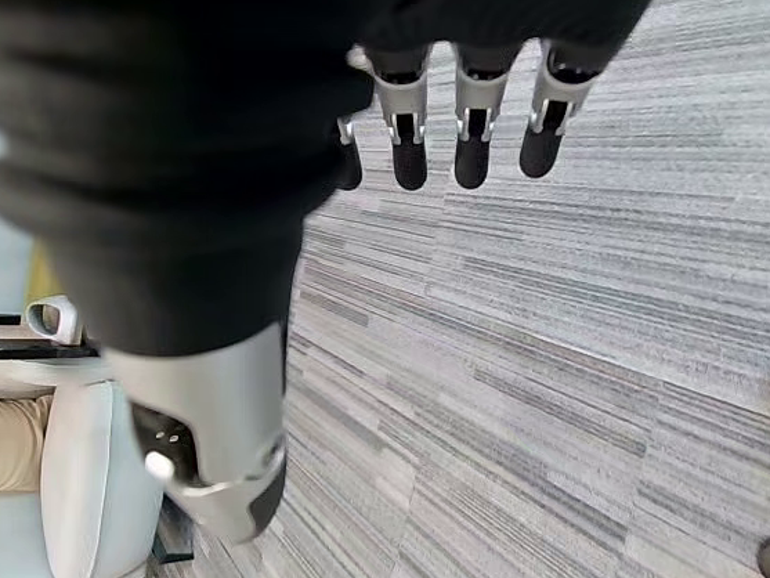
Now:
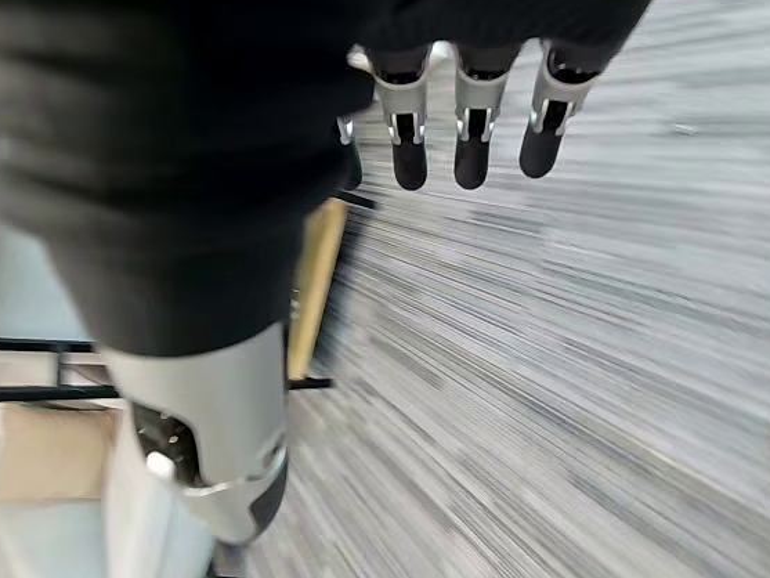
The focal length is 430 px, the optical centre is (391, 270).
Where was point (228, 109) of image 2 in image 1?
on the gripper
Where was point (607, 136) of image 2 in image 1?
hidden
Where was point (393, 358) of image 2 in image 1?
[321, 307]
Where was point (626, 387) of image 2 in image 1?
[512, 291]
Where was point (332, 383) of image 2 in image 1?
hidden
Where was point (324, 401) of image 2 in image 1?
hidden
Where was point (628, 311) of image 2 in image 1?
[511, 226]
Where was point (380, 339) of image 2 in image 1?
[312, 293]
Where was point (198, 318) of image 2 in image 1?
on the gripper
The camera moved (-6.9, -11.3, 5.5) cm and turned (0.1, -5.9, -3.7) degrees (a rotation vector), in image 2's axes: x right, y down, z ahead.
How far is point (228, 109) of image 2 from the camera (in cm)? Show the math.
Match in image 1: it moves with the camera, so can't triangulate
Estimated depth ≈ 4.6 cm
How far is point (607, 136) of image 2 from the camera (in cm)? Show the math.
Match in image 1: hidden, so can't triangulate
Estimated depth ≈ 67.9 cm
